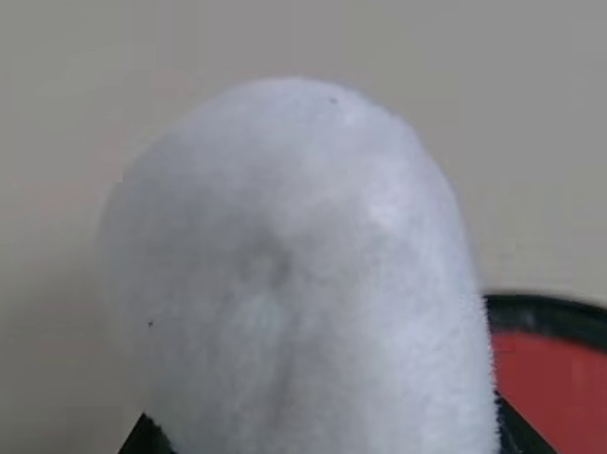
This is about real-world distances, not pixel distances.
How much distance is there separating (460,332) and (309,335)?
0.015 m

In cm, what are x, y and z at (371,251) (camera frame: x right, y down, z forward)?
(0.6, 0.2, 6.2)

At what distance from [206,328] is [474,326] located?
0.026 metres

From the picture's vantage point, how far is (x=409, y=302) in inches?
2.44

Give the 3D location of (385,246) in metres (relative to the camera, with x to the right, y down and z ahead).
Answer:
(0.007, 0.002, 0.063)

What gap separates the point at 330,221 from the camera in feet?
0.204

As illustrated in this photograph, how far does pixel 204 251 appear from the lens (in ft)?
0.214

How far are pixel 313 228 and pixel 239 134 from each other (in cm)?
1.4

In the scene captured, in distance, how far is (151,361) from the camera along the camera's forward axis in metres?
0.066

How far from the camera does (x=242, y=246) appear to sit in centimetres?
6.3

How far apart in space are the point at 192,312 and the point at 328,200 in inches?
0.65

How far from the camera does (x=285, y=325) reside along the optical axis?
0.060 m

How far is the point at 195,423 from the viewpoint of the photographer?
0.206 feet

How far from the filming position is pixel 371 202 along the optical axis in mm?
64

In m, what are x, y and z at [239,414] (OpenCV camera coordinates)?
(-0.006, 0.017, 0.060)

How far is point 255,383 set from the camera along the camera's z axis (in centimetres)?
6.0
